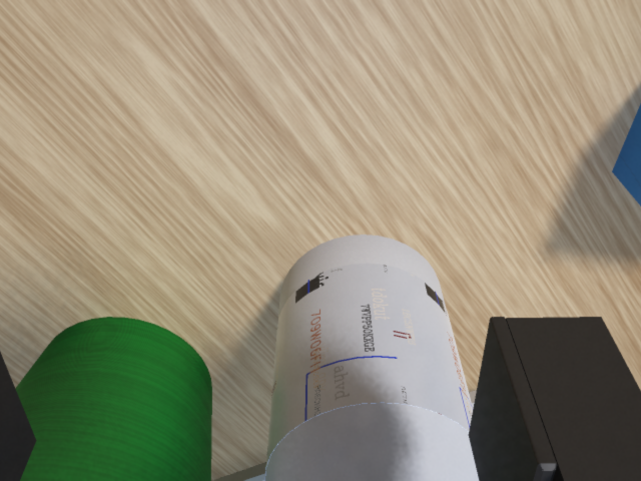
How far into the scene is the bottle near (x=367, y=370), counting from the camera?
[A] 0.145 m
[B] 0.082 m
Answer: A
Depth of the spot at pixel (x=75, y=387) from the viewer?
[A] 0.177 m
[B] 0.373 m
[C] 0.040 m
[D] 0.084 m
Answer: A
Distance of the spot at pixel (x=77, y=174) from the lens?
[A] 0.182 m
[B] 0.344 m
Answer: A
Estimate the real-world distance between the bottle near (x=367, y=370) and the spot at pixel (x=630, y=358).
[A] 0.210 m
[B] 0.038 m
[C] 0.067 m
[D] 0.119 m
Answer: D
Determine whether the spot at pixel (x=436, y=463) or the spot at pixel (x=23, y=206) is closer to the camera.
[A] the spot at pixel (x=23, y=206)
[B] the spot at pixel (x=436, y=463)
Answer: B
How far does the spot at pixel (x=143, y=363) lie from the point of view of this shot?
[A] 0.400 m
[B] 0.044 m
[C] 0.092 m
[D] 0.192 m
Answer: D
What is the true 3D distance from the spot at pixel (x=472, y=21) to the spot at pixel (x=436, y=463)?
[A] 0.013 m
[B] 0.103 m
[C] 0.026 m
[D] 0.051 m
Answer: B
